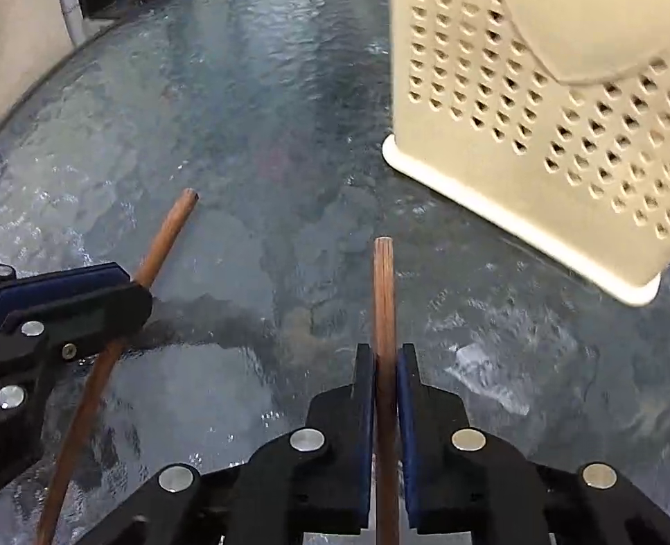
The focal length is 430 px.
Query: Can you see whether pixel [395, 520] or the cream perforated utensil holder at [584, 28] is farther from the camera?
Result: pixel [395, 520]
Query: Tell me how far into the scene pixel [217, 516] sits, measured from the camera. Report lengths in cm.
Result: about 6.8cm
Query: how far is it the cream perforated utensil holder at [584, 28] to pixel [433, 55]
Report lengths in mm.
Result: about 55mm
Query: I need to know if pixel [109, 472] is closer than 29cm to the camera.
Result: yep
